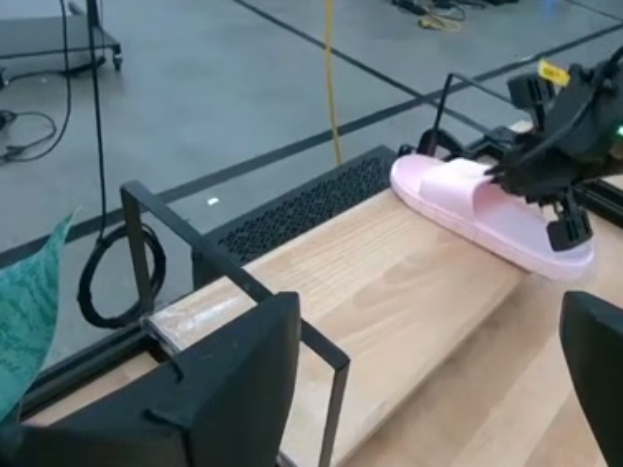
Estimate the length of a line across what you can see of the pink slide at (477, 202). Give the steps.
Physical span ≈ 24.7 cm
Opposite edges: (397, 160), (589, 262)
Span in pixels = √((589 − 397)² + (262 − 160)²) = 217 px
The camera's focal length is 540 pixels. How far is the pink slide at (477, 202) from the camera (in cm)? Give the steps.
Depth = focal length × physical span ÷ span in pixels = 540 × 24.7 ÷ 217 = 61.5 cm
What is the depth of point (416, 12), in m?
4.222
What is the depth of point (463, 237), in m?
0.604
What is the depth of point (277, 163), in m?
2.250
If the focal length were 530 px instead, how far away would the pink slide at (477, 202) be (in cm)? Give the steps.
Depth = focal length × physical span ÷ span in pixels = 530 × 24.7 ÷ 217 = 60.3 cm
